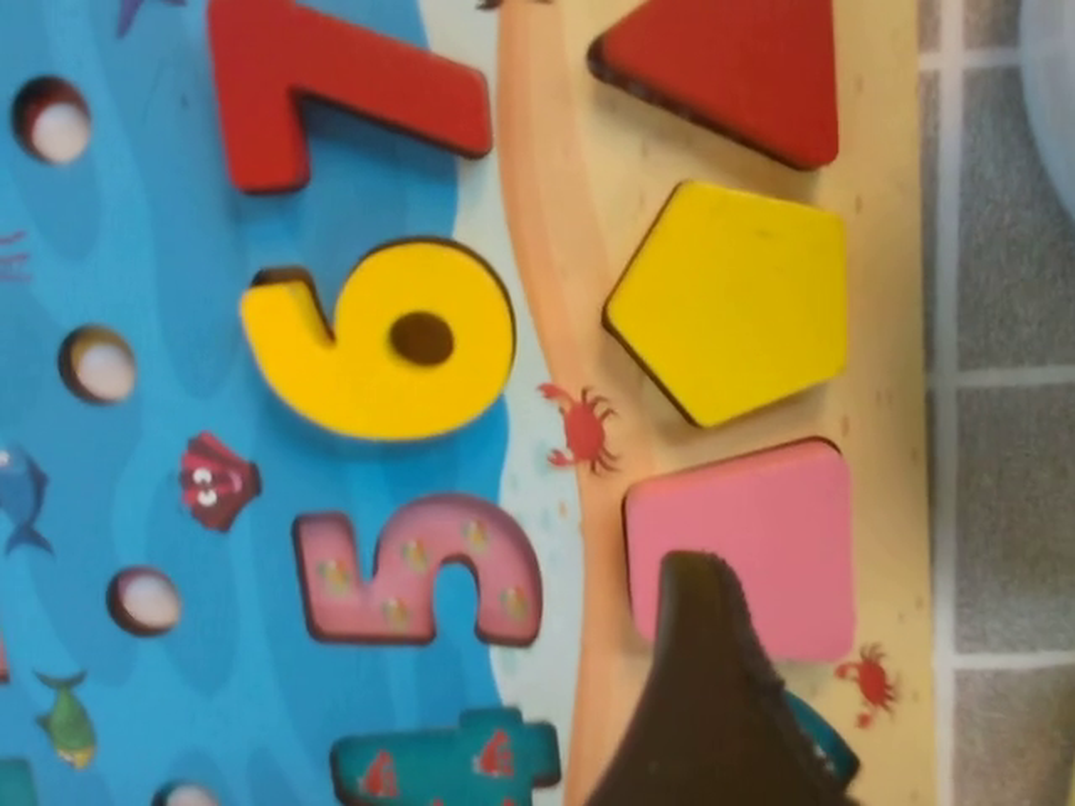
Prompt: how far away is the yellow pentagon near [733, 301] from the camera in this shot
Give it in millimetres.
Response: From the lens, the yellow pentagon near [733, 301] is about 147 mm away.

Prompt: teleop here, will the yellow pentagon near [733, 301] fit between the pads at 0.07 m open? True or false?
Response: true

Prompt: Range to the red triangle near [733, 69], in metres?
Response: In camera coordinates, the red triangle near [733, 69] has a depth of 0.141 m.

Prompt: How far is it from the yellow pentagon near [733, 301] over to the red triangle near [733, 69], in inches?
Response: A string stretched from the yellow pentagon near [733, 301] to the red triangle near [733, 69] would measure 1.2 in.

